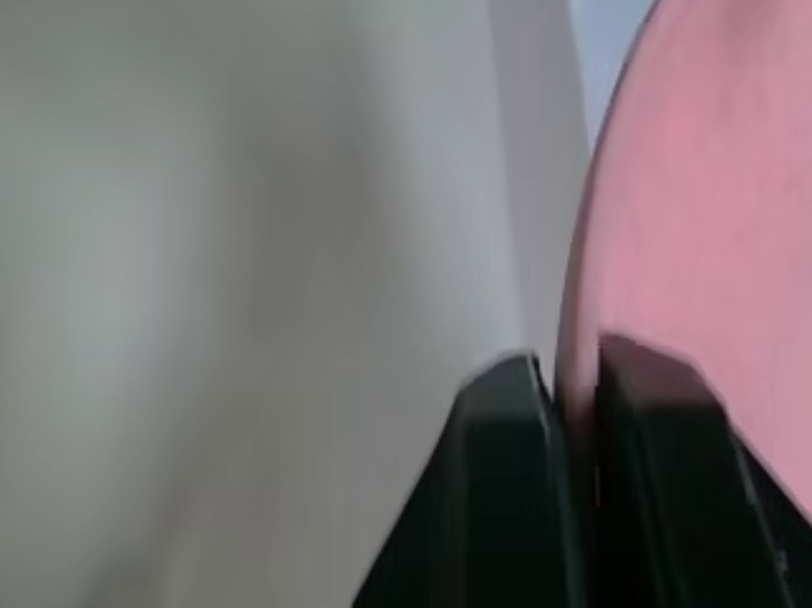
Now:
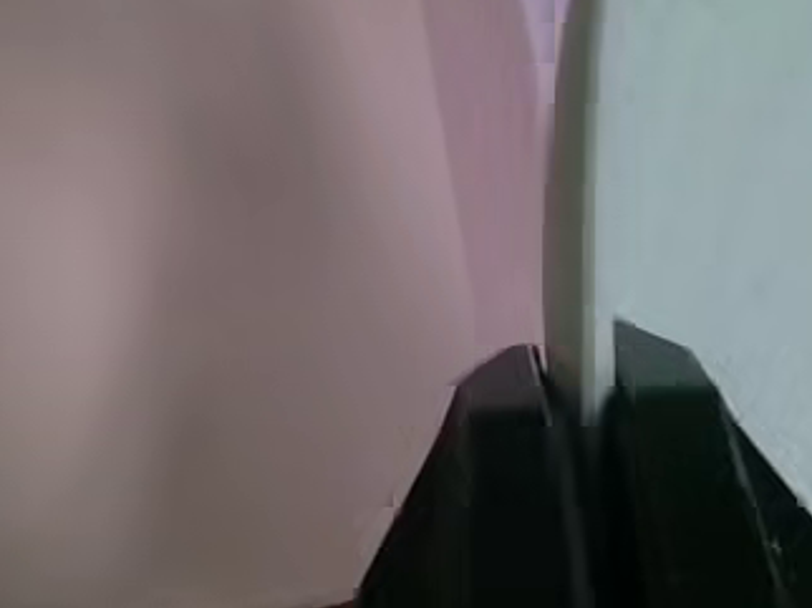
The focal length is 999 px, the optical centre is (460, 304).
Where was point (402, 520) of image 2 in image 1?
on the gripper
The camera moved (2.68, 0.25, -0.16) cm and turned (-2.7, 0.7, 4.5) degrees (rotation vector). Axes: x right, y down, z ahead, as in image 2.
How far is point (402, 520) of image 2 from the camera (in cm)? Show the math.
Same point in image 1: it moves with the camera, so can't triangulate
Estimated depth ≈ 7.0 cm
